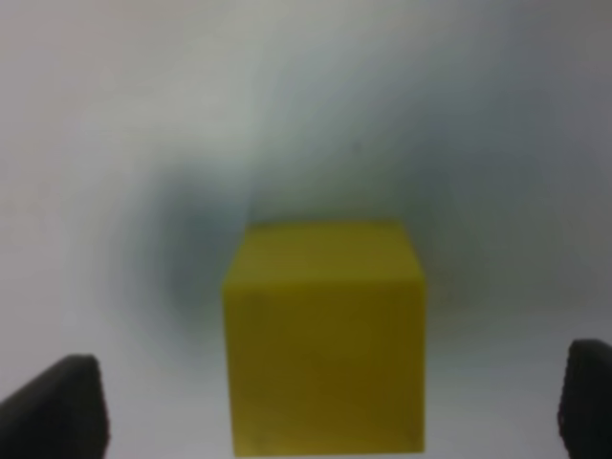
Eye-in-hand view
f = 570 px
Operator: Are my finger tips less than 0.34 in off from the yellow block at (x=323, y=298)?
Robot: No
